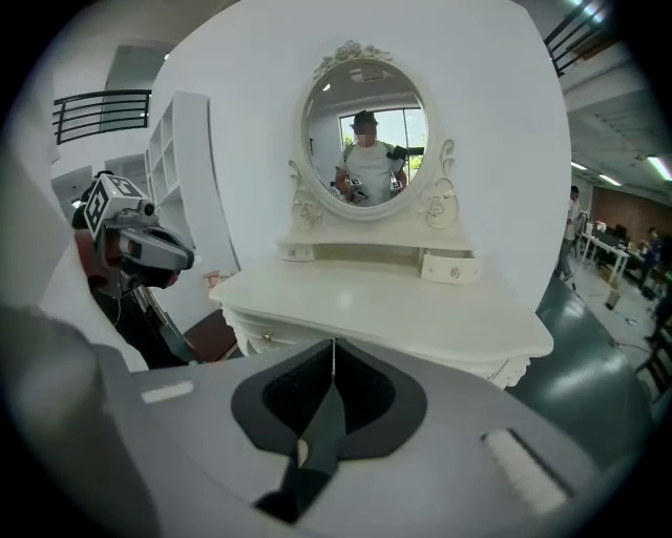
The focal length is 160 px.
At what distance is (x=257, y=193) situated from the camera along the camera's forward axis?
78.2cm

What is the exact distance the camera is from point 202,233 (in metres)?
0.845

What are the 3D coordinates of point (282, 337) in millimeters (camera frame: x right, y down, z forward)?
(-154, 201, 414)

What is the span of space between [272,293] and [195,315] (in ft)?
2.828

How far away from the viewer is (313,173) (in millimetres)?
591

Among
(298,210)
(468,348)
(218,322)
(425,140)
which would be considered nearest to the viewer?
(468,348)

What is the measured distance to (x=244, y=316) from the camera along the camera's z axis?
1.420 feet

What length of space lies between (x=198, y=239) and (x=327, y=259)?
0.885 m

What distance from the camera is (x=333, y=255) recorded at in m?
0.655

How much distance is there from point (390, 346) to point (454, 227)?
0.480m

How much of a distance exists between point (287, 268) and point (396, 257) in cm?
42.5

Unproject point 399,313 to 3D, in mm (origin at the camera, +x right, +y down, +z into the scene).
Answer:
(137, 103, 329)

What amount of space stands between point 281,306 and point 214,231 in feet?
3.124

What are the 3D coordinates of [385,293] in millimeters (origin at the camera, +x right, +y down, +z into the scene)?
(126, 70, 401)

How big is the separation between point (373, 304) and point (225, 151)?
1.183 metres

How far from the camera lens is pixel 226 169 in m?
0.794

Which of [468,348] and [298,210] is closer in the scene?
[468,348]

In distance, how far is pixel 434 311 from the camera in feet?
1.036

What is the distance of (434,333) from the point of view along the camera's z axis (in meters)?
0.266

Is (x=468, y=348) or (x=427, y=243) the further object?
(x=427, y=243)

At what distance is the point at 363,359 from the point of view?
0.079 metres

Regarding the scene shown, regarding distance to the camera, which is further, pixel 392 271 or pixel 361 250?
pixel 361 250

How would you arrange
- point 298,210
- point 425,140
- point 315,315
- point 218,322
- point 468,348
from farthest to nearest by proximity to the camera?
point 218,322
point 298,210
point 425,140
point 315,315
point 468,348
